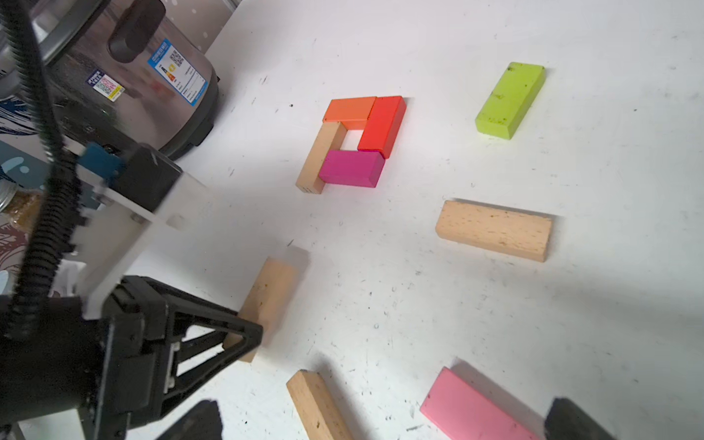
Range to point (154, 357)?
about 191 millimetres
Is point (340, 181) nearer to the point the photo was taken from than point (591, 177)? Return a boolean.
false
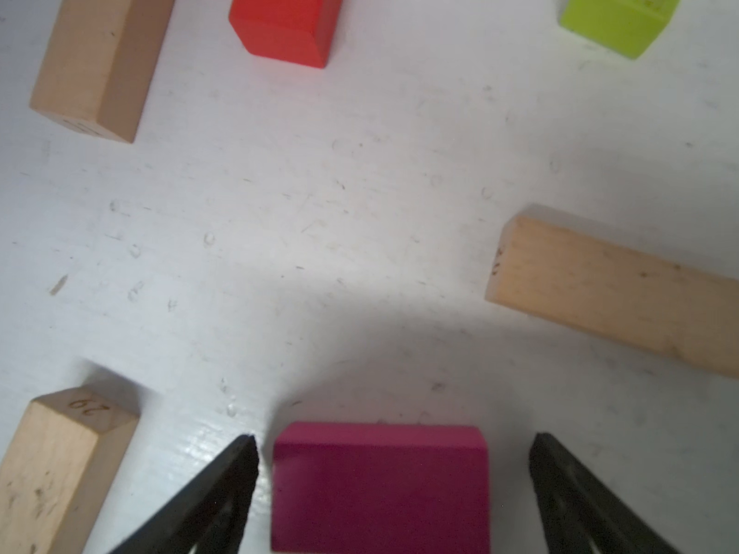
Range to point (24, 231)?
about 123 millimetres
